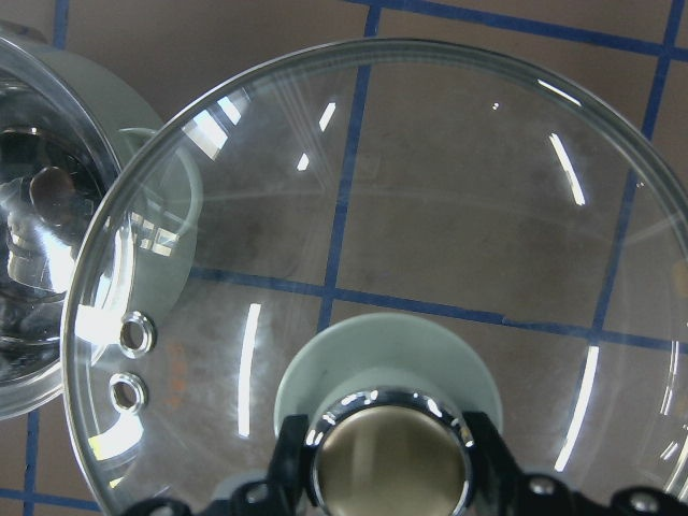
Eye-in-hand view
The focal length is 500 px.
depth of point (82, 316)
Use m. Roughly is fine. 0.19 meters.
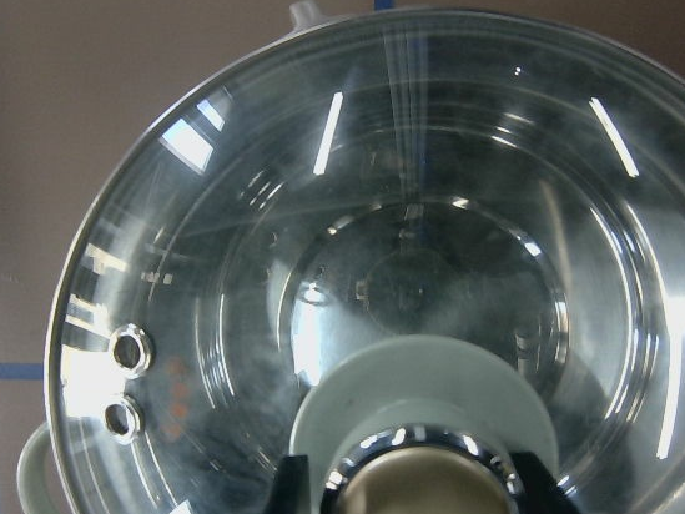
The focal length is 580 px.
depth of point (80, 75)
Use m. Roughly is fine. 0.31 meters.
